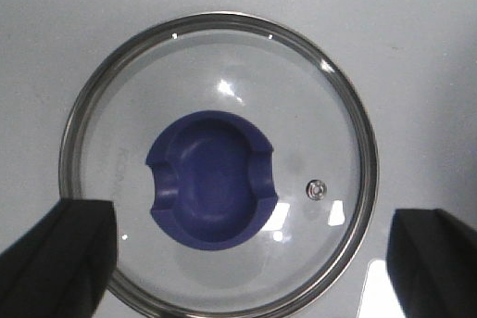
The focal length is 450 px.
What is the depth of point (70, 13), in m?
0.257
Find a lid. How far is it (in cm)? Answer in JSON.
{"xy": [223, 134], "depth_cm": 20.5}
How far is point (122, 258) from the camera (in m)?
0.256
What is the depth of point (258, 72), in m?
0.257
